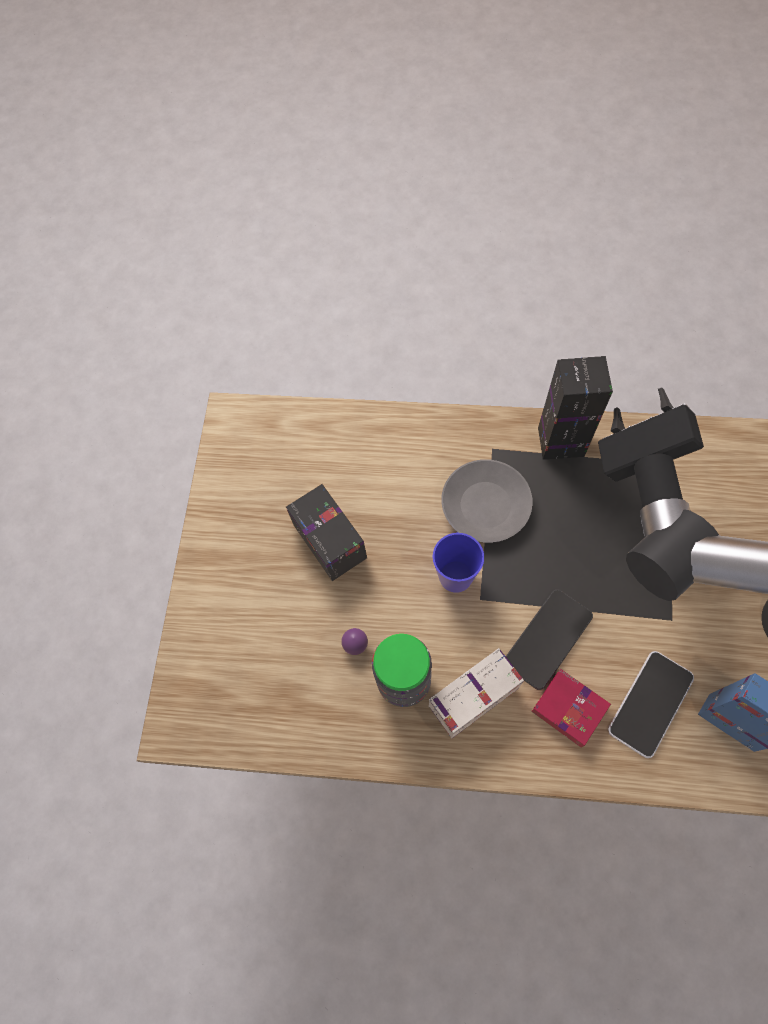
Prompt: What's the spatial distance between the box at (574, 406) and the phone at (651, 704)?
Response: around 0.48 meters

Prompt: The jar at (402, 669) — depth?
Response: around 1.06 meters

Prompt: Find the depth of the box at (574, 406).
Response: around 1.17 meters

Prompt: I'd like to know the distance between the plate at (487, 500) and the spot at pixel (315, 544).
Response: around 0.32 meters

Prompt: What distance is the phone at (651, 704) from the camera at?
Response: around 1.16 meters

Prompt: What's the range from the camera to the plate at (487, 500)?
Response: around 1.31 meters

Prompt: What distance is the spot at pixel (643, 458) from the camera at?
Response: around 1.09 meters

Prompt: For my depth test, please say which of the spot at pixel (567, 455) and the spot at pixel (395, 203) is the farther object.
Response: the spot at pixel (395, 203)

